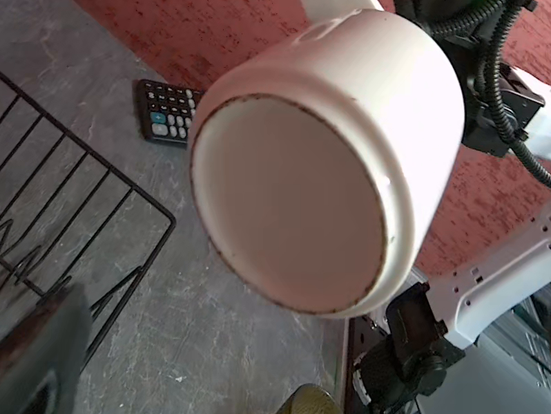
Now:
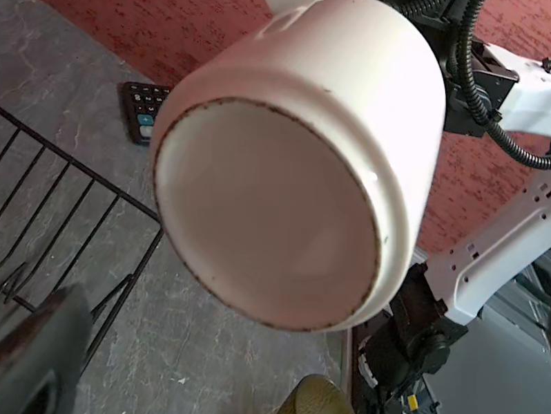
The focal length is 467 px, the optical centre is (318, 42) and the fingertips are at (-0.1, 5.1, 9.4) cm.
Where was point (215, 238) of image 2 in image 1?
[239, 221]
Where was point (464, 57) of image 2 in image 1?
[492, 76]
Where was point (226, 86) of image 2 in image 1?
[262, 84]
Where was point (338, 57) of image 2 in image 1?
[365, 68]
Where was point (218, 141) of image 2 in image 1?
[251, 133]
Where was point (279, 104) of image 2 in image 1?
[309, 105]
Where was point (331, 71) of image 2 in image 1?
[357, 80]
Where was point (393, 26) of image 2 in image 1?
[418, 43]
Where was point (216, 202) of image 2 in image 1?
[244, 188]
